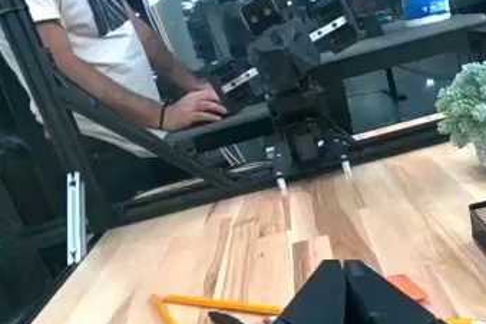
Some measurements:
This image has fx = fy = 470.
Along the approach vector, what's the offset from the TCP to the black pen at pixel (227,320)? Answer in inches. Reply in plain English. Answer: Roughly 10.7 inches.
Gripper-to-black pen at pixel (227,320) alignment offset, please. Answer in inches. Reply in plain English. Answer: Move 3.3 inches left and 7.9 inches down.
